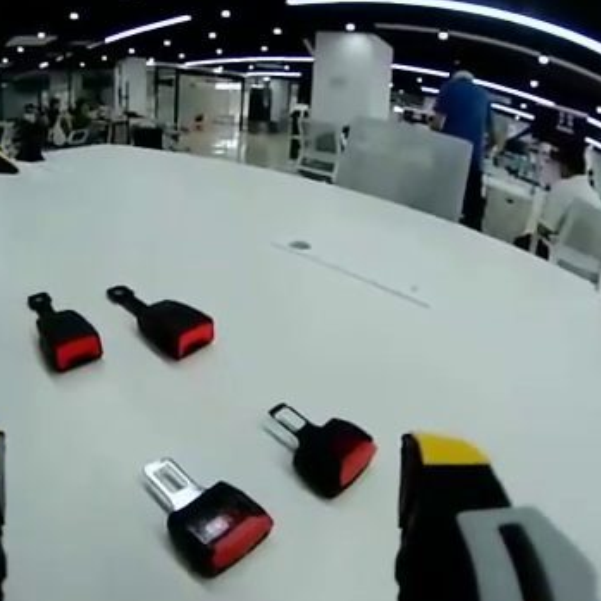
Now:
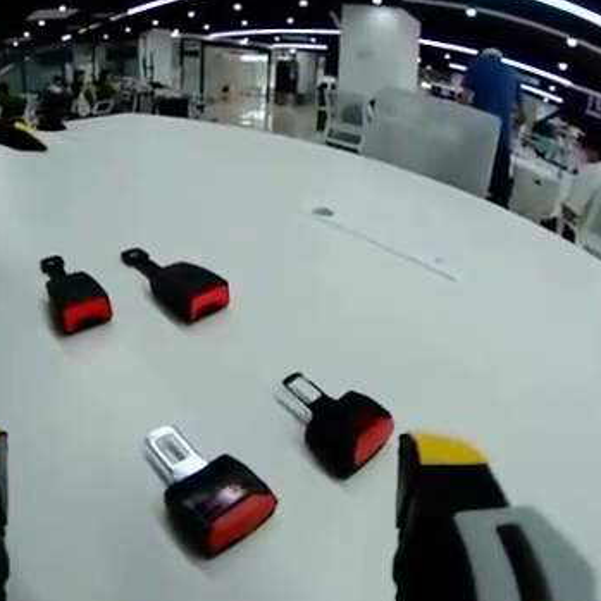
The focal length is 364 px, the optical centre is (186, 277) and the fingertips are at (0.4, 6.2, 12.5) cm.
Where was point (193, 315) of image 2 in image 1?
[181, 352]
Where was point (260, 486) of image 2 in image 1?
[256, 508]
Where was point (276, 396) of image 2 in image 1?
[263, 426]
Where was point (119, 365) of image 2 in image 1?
[112, 401]
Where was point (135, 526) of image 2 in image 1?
[137, 551]
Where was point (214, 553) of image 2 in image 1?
[216, 572]
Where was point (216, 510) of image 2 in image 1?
[216, 532]
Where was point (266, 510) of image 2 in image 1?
[262, 531]
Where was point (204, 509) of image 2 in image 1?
[205, 532]
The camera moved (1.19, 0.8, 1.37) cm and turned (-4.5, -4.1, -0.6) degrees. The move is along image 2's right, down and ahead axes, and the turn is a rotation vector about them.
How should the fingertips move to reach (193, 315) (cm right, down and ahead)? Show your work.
Match in image 1: (181, 352)
Lens distortion: small
Without the rotation = (181, 352) rotated by (4.5, 4.1, 0.6) degrees = (206, 323)
Disparity in x = 206 - 193 = 13 px
Pixels from centre = 206 - 186 = 20 px
Depth = (focal length * move right - pixels from centre * move ahead) / disparity = (364 * 1.19 - 20 * 1.37) / 13 = (433.16 - 27.4) / 13 = 405.76 / 13 = 31.2 cm
Right of the camera = (x - centre x) * depth / focal length = (193 - 186) * 31.2 / 364 = 0.6 cm
Down from the camera = (y - centre y) * depth / focal length = (315 - 277) * 31.2 / 364 = 3.3 cm
From the fingertips = (right, down, depth) - fingertips = (0.6, 3.3, 31.2) - (0.4, 6.2, 12.5) = (0.2, -2.9, 18.7) cm
If I closed now, would that point be between the fingertips? no
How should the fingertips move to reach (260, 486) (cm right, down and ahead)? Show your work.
Match in image 1: (256, 508)
Lens distortion: too large to triangulate
Depth ~ 16.7 cm
Right of the camera ~ 3.9 cm
Down from the camera ~ 11.1 cm
From the fingertips = (right, down, depth) - fingertips = (3.9, 11.1, 16.7) - (0.4, 6.2, 12.5) = (3.5, 4.9, 4.2) cm
If I closed now, would that point be between the fingertips? no
